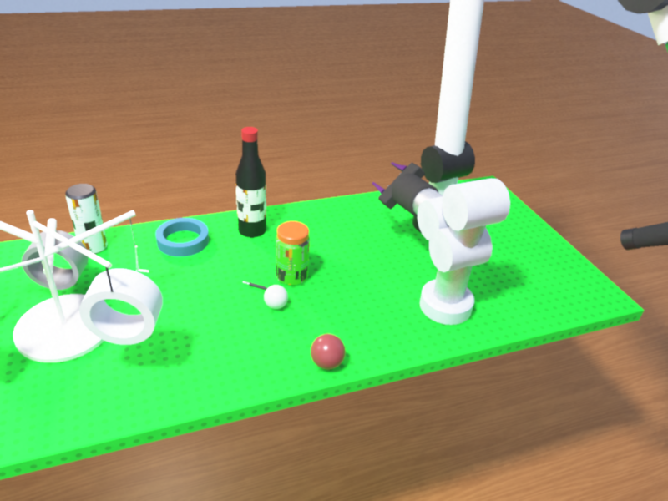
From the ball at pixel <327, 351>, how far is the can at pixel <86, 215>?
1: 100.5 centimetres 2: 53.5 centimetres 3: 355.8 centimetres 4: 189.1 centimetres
2: 53.5 centimetres
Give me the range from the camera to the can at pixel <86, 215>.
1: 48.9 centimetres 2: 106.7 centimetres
2: 106.7 centimetres
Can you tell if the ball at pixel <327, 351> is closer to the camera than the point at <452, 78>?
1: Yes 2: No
1: Yes
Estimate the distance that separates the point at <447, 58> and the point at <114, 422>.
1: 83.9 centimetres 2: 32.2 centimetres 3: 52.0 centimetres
1: 83.9 centimetres
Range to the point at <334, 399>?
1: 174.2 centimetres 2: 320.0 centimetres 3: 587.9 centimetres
1: 174.2 centimetres
